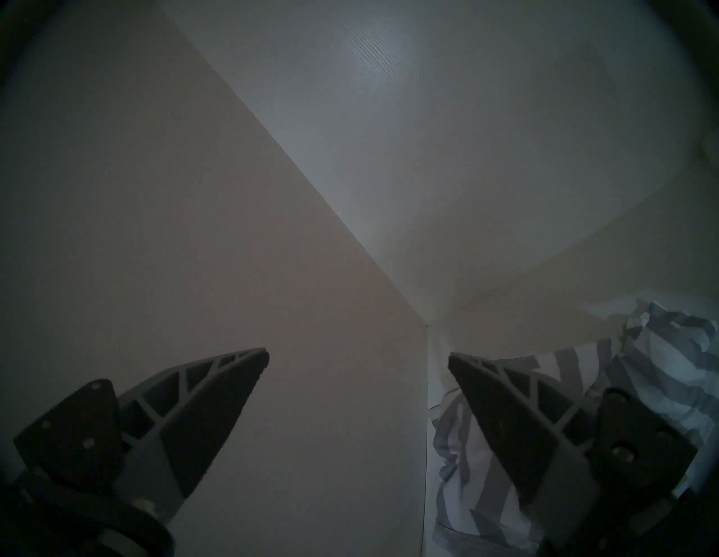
<question>Find the distance between the point seen at 583,373 and the camera. [centimeters]</question>
<answer>16.1</answer>
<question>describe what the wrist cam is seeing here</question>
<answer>Two dark gripper fingers are open in front of plain pale surfaces in a dim room, with crumpled striped fabric at the lower right.</answer>
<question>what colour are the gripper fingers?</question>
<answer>Dark grey to black</answer>
<question>Estimate how far from the lens the surface at 195,111 is. [centimeters]</question>
<answer>30.9</answer>
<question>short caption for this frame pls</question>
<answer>Open gripper facing a dim, plain corner</answer>
